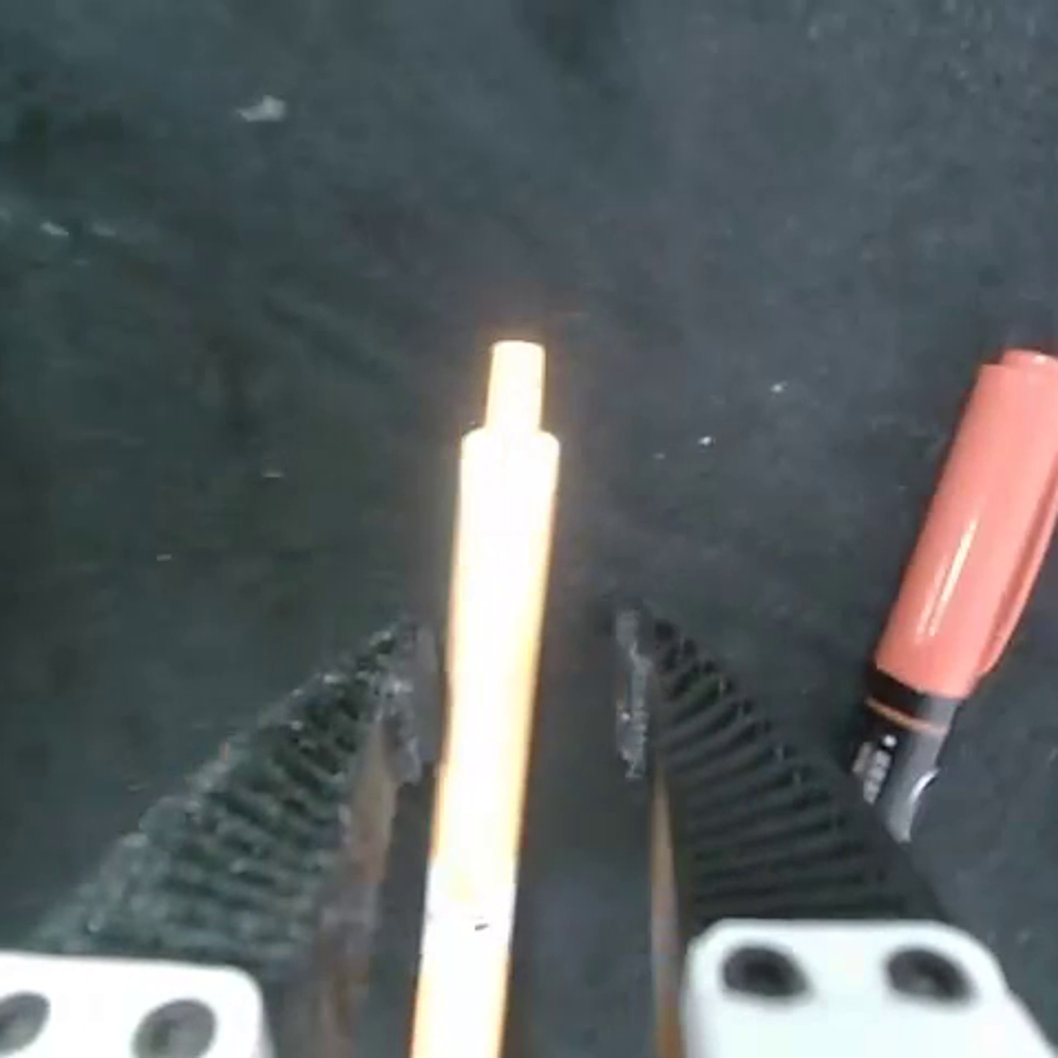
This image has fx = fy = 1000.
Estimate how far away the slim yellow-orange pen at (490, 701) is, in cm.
12.8
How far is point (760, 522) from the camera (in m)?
0.13
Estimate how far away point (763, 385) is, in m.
0.12
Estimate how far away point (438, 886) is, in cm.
12.9
